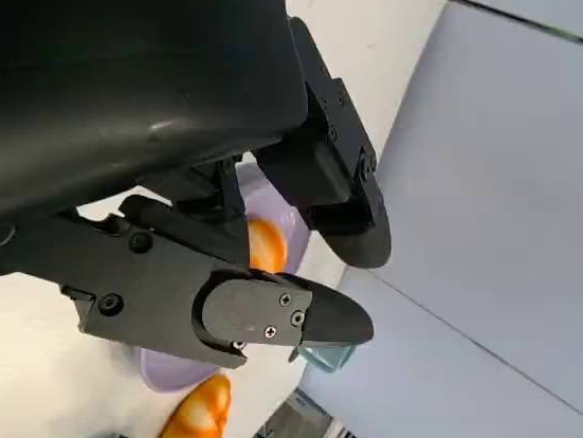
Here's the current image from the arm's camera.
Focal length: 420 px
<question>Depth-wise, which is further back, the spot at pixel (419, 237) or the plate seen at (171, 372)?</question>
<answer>the spot at pixel (419, 237)</answer>
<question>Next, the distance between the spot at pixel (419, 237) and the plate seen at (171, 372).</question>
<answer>38.5 cm</answer>
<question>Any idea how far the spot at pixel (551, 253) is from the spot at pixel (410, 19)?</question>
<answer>31.3 cm</answer>
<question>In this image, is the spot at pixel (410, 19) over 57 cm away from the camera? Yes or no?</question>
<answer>no</answer>
